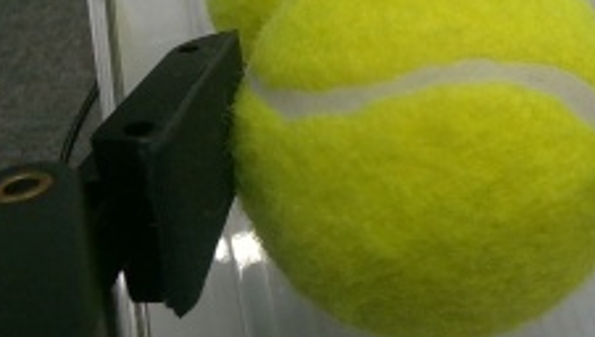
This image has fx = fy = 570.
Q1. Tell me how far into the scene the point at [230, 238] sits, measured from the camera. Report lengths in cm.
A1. Looks like 17 cm.

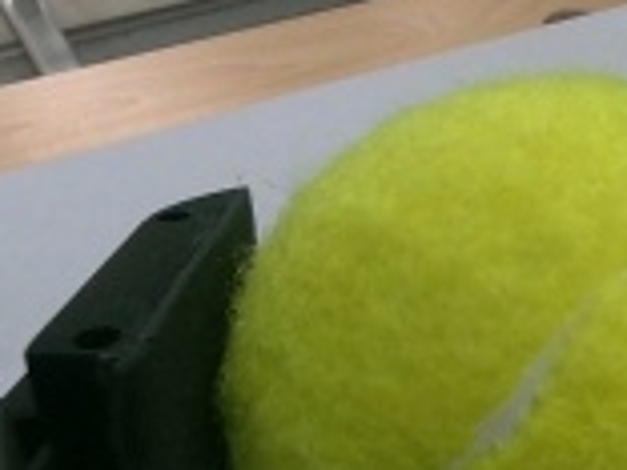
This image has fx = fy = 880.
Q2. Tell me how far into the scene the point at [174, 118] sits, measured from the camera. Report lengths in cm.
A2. Looks like 46 cm.

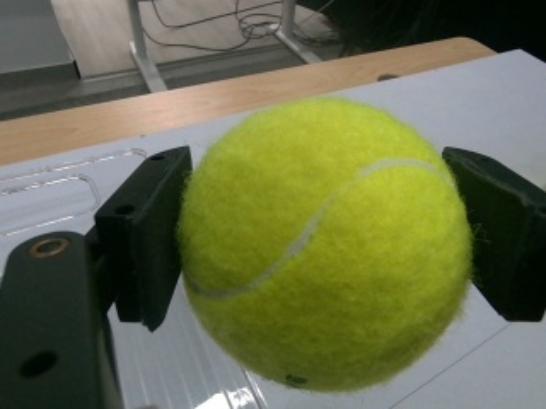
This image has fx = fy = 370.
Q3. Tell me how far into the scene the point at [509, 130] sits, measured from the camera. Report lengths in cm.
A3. Looks like 42 cm.

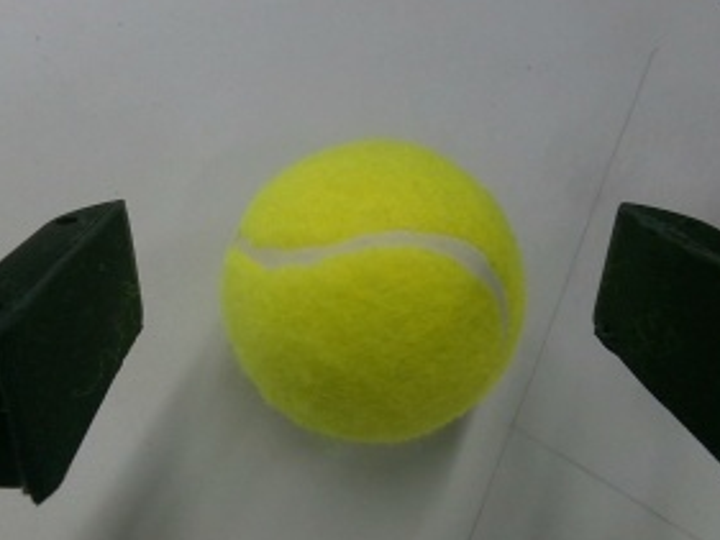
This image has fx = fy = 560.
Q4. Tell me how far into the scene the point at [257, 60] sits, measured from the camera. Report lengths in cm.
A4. Looks like 20 cm.

